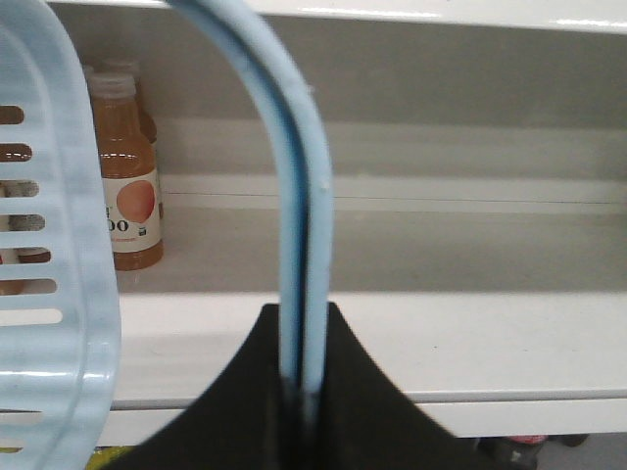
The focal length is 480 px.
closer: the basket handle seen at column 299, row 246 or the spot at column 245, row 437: The spot at column 245, row 437
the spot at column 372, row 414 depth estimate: 69 mm
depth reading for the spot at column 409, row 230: 593 mm
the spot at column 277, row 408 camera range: 73 mm
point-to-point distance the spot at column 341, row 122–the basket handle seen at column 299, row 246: 558 mm
